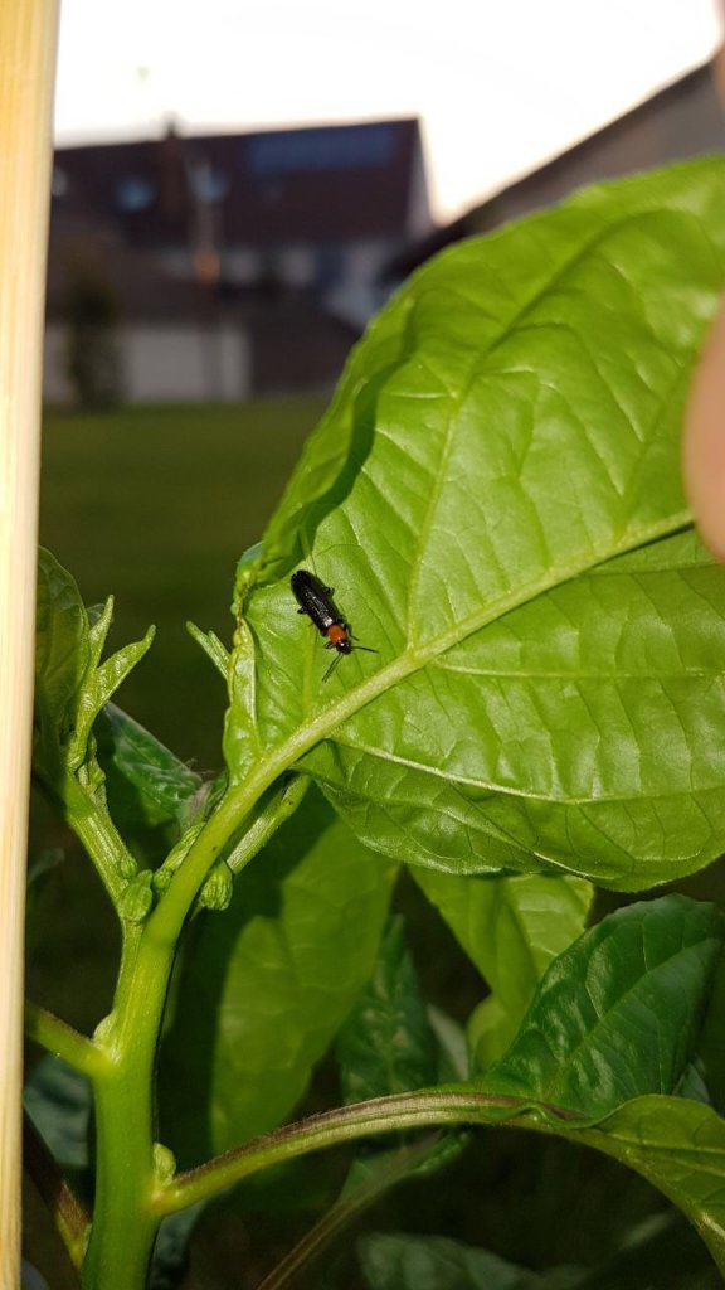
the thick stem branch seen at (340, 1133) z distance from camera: 18cm.
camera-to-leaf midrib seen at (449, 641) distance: 18cm.
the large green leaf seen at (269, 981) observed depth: 20cm.
